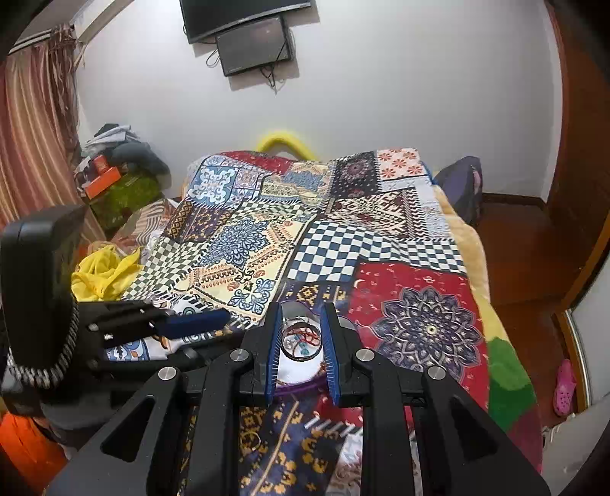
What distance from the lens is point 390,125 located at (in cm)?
112.6

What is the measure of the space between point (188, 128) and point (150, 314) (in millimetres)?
1583

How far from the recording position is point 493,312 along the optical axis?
0.691 feet

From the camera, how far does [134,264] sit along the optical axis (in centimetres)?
56.4

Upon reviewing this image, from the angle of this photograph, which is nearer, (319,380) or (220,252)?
(319,380)

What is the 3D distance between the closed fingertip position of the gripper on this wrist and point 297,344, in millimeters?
96

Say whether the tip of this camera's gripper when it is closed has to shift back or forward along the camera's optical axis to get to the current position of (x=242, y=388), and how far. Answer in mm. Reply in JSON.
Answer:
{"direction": "back", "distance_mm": 63}

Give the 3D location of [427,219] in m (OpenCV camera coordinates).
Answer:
(0.253, -0.064, 0.408)

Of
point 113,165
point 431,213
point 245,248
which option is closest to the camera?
point 245,248

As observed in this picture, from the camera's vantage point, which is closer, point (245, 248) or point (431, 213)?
point (245, 248)

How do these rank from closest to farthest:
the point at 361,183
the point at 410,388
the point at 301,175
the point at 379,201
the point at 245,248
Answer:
1. the point at 410,388
2. the point at 245,248
3. the point at 379,201
4. the point at 361,183
5. the point at 301,175

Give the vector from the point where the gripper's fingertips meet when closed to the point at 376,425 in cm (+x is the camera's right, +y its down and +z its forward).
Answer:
(2.0, 0.9, -8.2)

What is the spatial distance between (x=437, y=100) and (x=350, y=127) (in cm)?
55.7

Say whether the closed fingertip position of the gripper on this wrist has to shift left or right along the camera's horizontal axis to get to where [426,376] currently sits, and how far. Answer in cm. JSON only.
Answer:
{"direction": "right", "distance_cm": 4.3}

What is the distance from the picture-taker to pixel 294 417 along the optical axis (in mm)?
166

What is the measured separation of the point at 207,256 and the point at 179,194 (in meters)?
1.577

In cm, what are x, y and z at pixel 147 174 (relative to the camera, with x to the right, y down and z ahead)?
(-114.0, -58.8, 145.3)

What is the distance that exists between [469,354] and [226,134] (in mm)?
1556

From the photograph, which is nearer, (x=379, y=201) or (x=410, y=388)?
(x=410, y=388)

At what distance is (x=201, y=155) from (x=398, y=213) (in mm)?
1434

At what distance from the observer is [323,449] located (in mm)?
135

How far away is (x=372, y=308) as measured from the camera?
0.239 m

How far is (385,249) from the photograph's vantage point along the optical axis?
0.324 meters

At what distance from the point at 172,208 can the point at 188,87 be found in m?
0.863

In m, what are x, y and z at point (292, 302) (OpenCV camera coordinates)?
(-0.006, 0.051, 0.240)

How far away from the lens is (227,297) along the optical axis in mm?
301

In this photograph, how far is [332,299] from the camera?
263 millimetres
